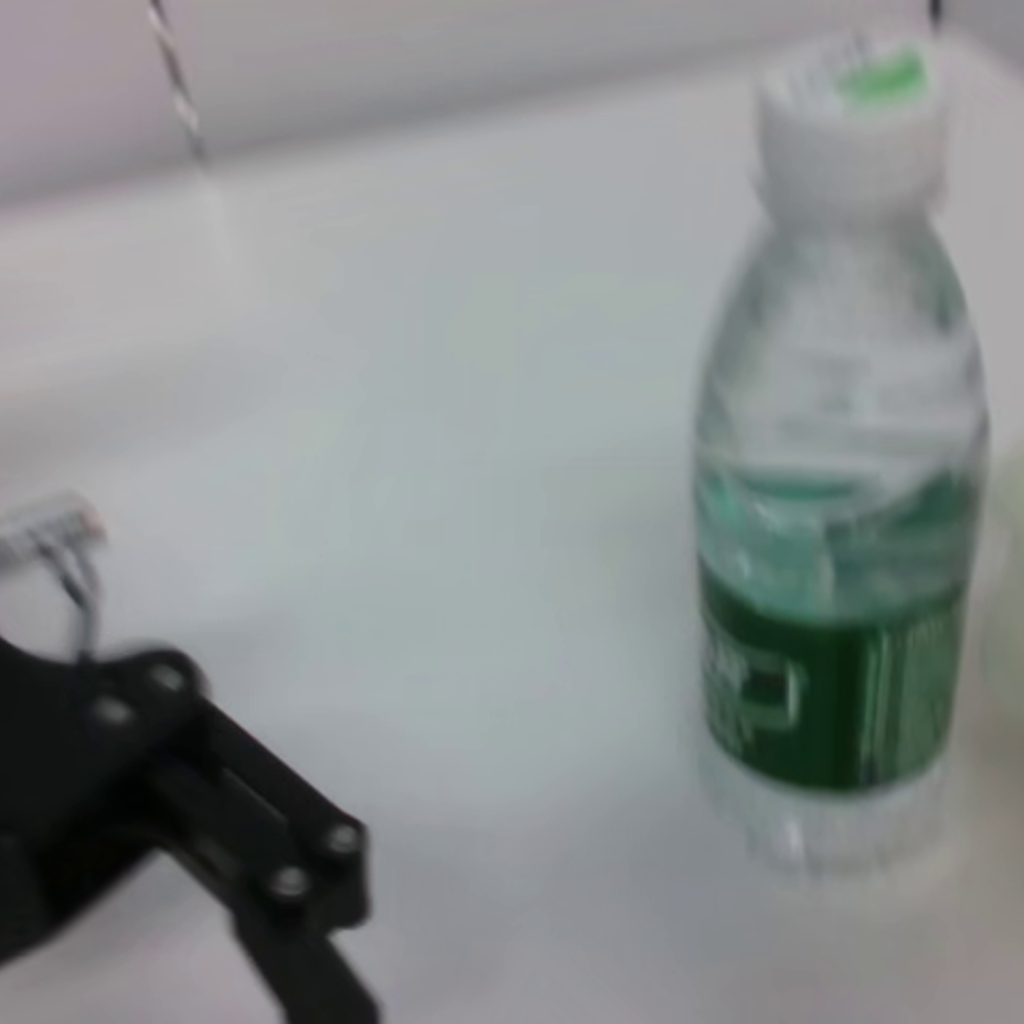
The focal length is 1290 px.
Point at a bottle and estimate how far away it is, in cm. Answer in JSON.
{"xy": [841, 417], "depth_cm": 23.8}
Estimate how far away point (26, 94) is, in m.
0.63
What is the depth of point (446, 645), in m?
0.38
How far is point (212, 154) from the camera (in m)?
0.67
